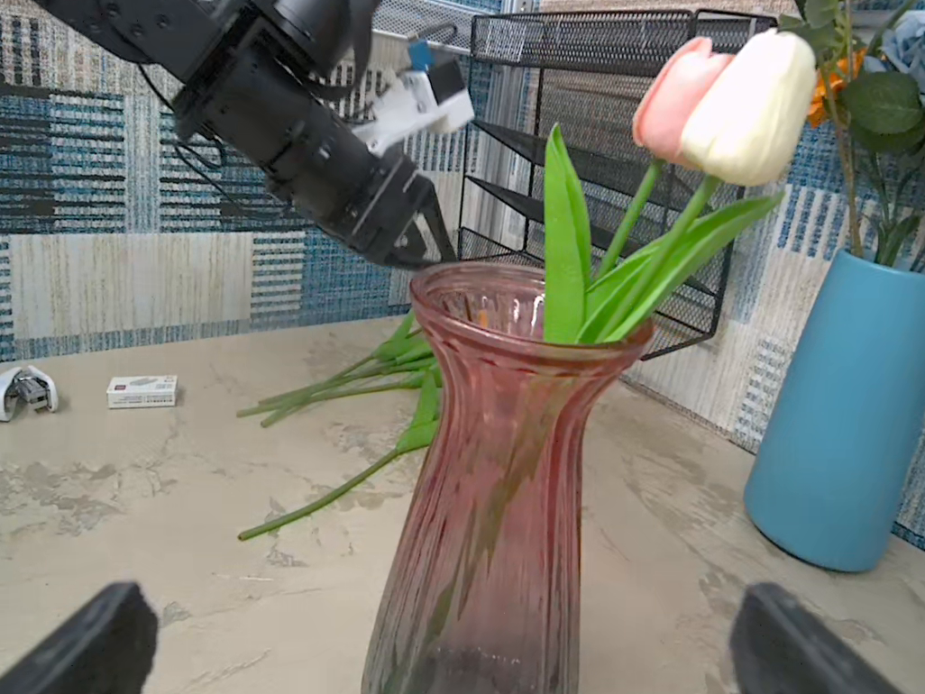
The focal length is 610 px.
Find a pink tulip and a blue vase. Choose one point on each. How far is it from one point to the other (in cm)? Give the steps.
Pink tulip: at (696, 66), depth ~ 23.3 cm
Blue vase: at (840, 441), depth ~ 43.3 cm
Difference in the image plane ~ 26.2 cm
Depth difference = 43.3 - 23.3 = 20.0 cm
Total distance = sqrt(difference in the image plane**2 + depth difference**2) = sqrt(26.2**2 + 20.0**2) = 33.0 cm
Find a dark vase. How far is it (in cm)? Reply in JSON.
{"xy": [473, 648], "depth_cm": 25.2}
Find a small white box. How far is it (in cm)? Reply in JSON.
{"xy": [137, 392], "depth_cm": 55.6}
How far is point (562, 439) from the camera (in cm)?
23.7
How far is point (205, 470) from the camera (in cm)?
48.1
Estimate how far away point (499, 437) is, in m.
0.233
